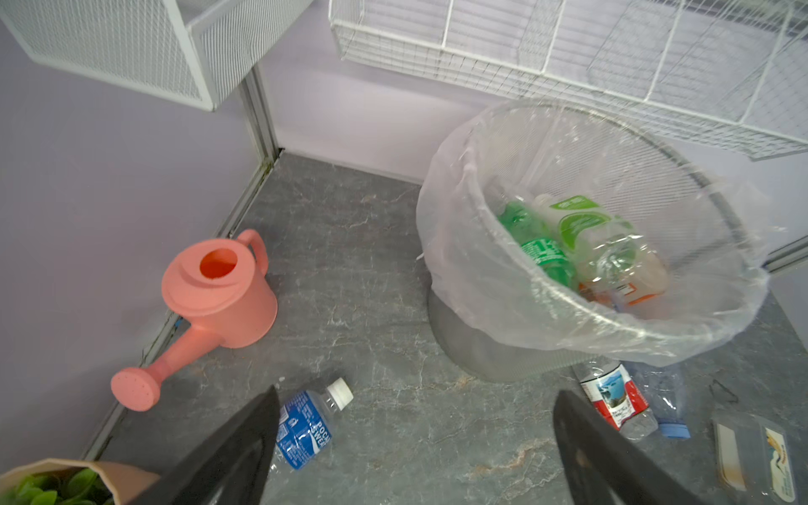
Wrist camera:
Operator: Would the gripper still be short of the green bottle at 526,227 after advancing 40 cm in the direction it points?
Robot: No
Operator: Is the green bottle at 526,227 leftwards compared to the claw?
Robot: No
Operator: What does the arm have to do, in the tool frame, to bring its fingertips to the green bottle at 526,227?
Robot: Right: 12.8 cm, down: 3.1 cm, forward: 22.2 cm
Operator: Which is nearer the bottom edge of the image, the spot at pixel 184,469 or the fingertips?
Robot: The spot at pixel 184,469
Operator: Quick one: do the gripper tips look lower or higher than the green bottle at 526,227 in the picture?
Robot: Lower
